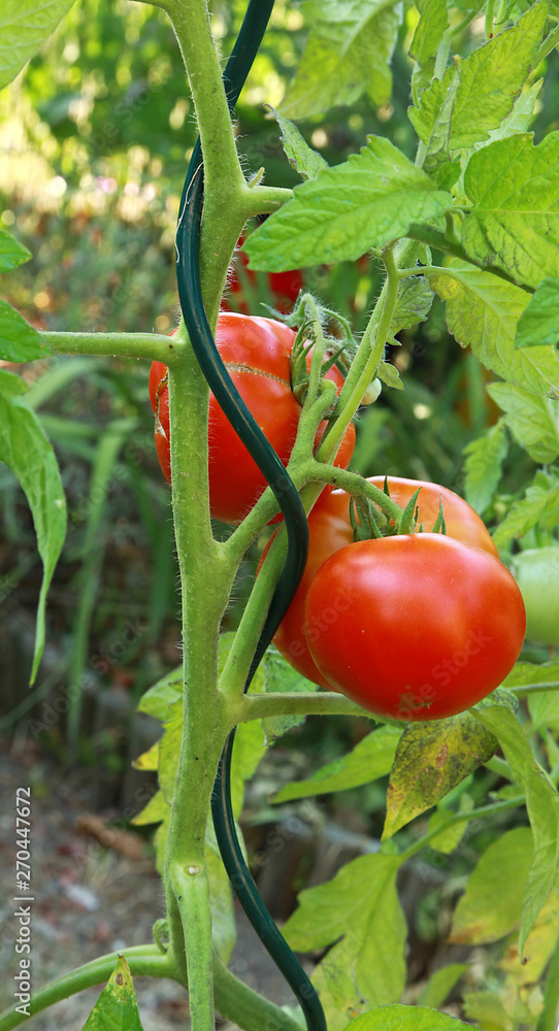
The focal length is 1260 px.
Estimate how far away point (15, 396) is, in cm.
36.8
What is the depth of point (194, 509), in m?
0.39
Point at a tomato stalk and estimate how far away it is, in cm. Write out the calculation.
Location: (114, 344)
Edge pixels: (43, 338), (178, 348)
Size in the image = √((178 - 43)² + (348 - 338)²) = 135 px
True size ≈ 4.0 cm
Depth = focal length · true size / size in the image = 1260 · 4.0 / 135 = 37.3 cm
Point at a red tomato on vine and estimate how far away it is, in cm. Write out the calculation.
Location: (340, 536)
Edge pixels: (274, 635), (448, 489)
Size in the image = √((448 - 274)² + (635 - 489)²) = 227 px
True size ≈ 7.8 cm
Depth = focal length · true size / size in the image = 1260 · 7.8 / 227 = 43.3 cm
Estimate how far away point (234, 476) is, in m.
0.42
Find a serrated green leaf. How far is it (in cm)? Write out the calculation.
Location: (348, 210)
Edge pixels: (249, 256), (426, 175)
Size in the image = √((426 - 249)² + (256 - 175)²) = 195 px
True size ≈ 5.2 cm
Depth = focal length · true size / size in the image = 1260 · 5.2 / 195 = 33.6 cm
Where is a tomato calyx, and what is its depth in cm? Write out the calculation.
Location: (385, 520)
Edge pixels: (350, 517), (444, 519)
Size in the image = √((444 - 350)² + (519 - 517)²) = 94 px
True size ≈ 3.1 cm
Depth = focal length · true size / size in the image = 1260 · 3.1 / 94 = 41.6 cm
